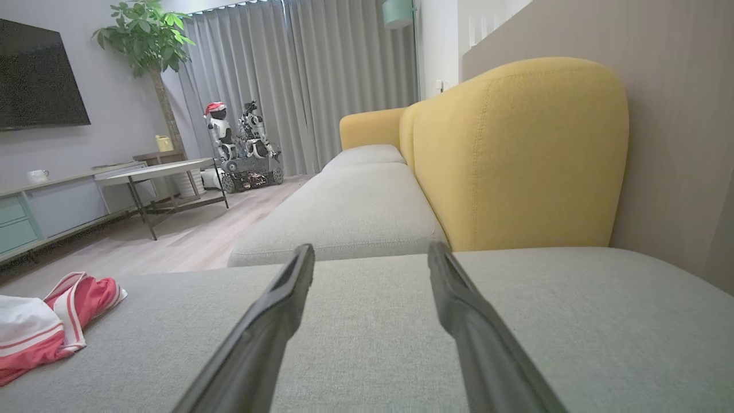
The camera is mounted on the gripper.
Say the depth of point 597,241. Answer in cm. I'd say 56 cm.
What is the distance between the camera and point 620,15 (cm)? Close to 51 cm.
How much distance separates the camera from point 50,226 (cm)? It's 174 cm away.
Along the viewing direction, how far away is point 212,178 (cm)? I'd estimate 342 cm.
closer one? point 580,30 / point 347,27 The closer one is point 580,30.
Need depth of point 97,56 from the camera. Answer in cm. The camera is 242 cm from point 97,56.
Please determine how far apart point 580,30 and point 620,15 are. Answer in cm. I'd say 13 cm.
